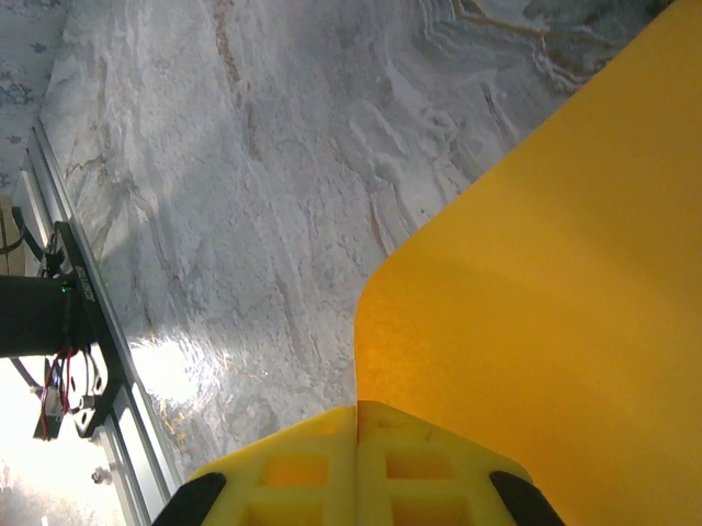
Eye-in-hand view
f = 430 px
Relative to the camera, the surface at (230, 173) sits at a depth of 0.226 metres.
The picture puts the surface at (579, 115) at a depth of 0.114 metres.
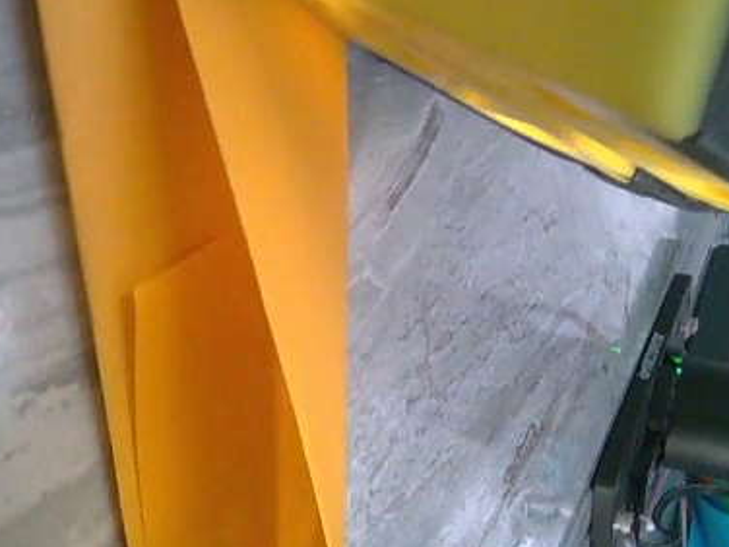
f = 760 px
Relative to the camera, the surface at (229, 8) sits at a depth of 0.073 metres.
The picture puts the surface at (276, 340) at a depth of 0.081 metres.
